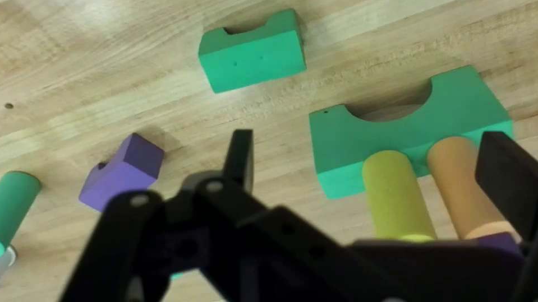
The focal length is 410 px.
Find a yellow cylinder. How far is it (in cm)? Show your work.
Pixel: (399, 210)
Edge pixels: (369, 205), (420, 192)
Size in the image = √((420 − 369)² + (205 − 192)²) = 53 px
True size ≈ 3.6 cm
Depth = focal length × true size ÷ size in the image = 410 × 3.6 ÷ 53 = 27.8 cm
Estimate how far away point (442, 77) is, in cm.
36.3
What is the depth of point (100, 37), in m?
0.326
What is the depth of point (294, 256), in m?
0.081
